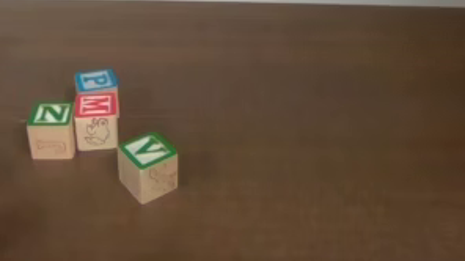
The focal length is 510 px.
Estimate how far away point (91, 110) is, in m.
0.376
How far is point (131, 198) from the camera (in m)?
0.341
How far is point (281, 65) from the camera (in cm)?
49.9
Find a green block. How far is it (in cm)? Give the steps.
Position in the image: (148, 150)
Edges: (128, 158), (167, 142)
Size in pixels = √((167 − 128)² + (158 − 142)²) = 42 px
Actual size ≈ 2.9 cm
Distance from the camera = focal length × actual size / size in pixels = 510 × 2.9 / 42 = 35.2 cm
